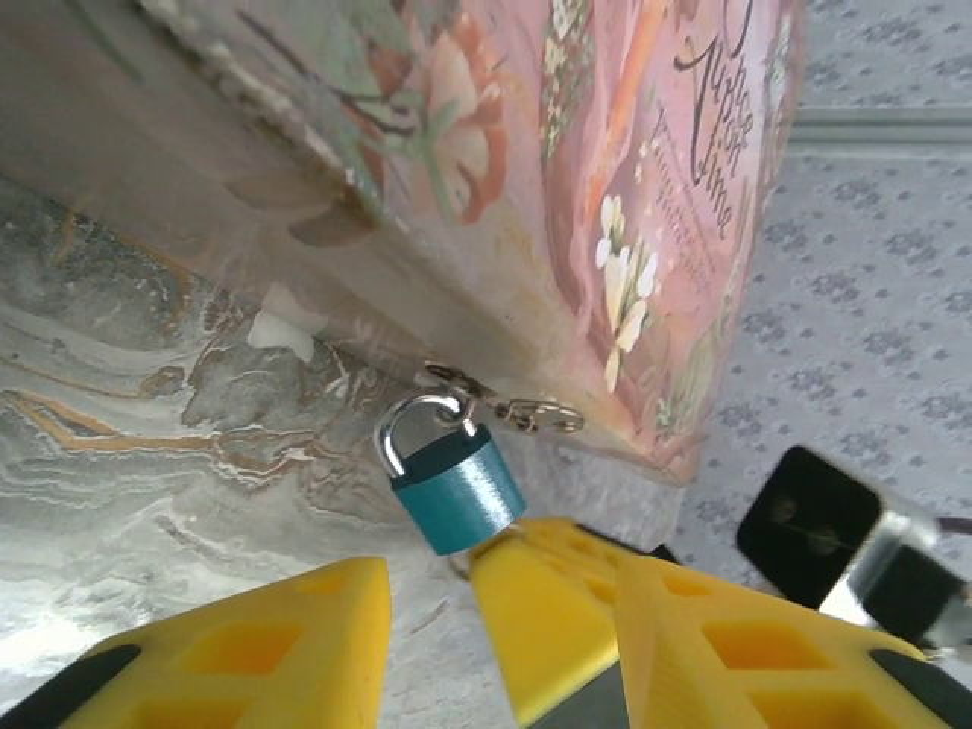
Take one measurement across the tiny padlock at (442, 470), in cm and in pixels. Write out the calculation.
Real size: about 2.4 cm
Opposite edges: (397, 495), (494, 444)
Apparent size = sqrt((494 - 397)^2 + (495 - 444)^2) = 110 px
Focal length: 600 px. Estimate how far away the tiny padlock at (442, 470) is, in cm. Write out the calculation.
Distance = focal length * real size / apparent size = 600 * 2.4 / 110 = 13.1 cm
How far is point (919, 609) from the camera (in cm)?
15.6
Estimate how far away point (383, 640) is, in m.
0.090
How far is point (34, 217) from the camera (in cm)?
10.2
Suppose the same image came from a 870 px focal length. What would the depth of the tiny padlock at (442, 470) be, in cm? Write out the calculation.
Distance = focal length * real size / apparent size = 870 * 2.4 / 110 = 19.0 cm
